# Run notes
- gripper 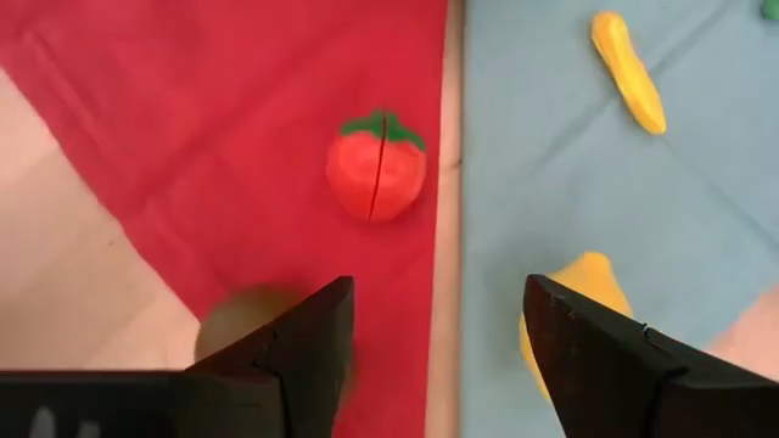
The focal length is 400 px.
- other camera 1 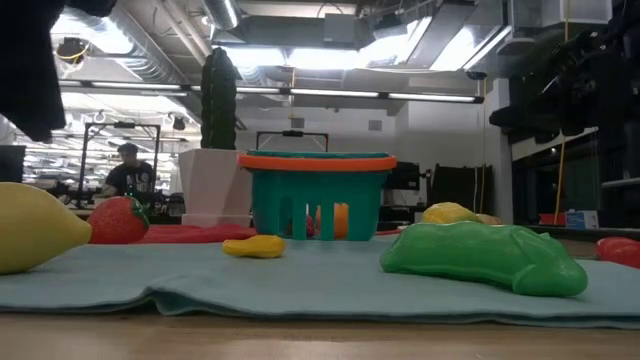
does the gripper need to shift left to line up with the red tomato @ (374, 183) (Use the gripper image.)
yes
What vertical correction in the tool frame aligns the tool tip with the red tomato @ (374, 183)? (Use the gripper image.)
Around 0.6 in up, I think.
